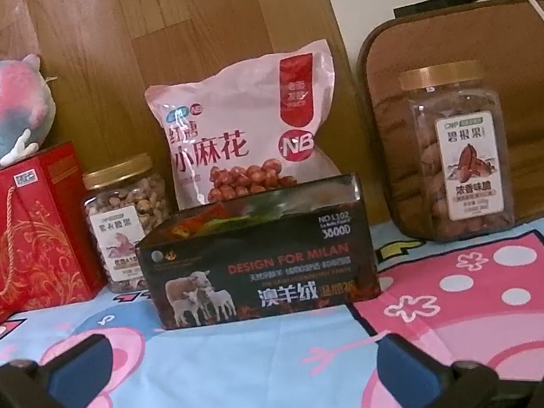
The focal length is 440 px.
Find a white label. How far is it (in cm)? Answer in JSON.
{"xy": [466, 138], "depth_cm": 35.7}
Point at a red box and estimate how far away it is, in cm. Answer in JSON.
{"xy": [35, 259], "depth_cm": 51.7}
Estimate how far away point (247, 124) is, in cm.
49.1
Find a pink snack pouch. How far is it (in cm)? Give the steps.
Pixel: (242, 128)
Opposite edges: (170, 150), (330, 107)
Size in pixels = √((330 - 170)² + (150 - 107)²) = 166 px
Actual size ≈ 19.5 cm
Distance = focal length × actual size / size in pixels = 440 × 19.5 / 166 = 51.7 cm
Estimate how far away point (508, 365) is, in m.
0.221
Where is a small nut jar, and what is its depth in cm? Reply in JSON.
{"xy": [124, 203], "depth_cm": 49.0}
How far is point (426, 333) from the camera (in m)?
0.276
